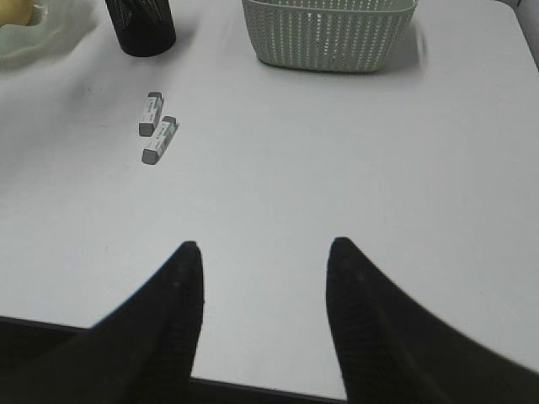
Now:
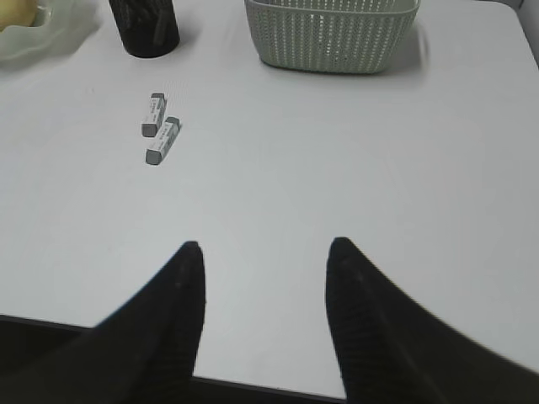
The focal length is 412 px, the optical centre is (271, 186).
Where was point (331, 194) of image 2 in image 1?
[329, 193]
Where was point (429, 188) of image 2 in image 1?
[428, 187]
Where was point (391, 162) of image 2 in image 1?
[389, 162]
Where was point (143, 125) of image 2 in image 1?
[140, 125]
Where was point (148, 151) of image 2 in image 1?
[145, 150]
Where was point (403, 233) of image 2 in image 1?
[401, 233]
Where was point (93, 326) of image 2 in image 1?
[89, 326]
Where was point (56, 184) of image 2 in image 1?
[52, 184]
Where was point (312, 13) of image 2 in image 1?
[310, 12]
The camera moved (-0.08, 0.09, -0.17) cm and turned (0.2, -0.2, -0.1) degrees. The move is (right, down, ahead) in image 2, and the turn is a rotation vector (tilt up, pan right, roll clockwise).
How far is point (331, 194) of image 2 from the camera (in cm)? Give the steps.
Match in image 1: (329, 193)
Lens distortion: small
Corrected for the turn = (329, 193) rotated by (-0.2, 0.2, 0.1) degrees = (330, 195)
Shift in x = 330 - 331 = -1 px, too small to triangulate
Estimated depth ≈ 39.7 cm
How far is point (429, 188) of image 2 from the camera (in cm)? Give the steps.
Match in image 1: (428, 187)
Lens distortion: small
Corrected for the turn = (428, 187) rotated by (-0.2, 0.2, 0.1) degrees = (430, 189)
Shift in x = 430 - 429 = 1 px, too small to triangulate
Estimated depth ≈ 40.0 cm
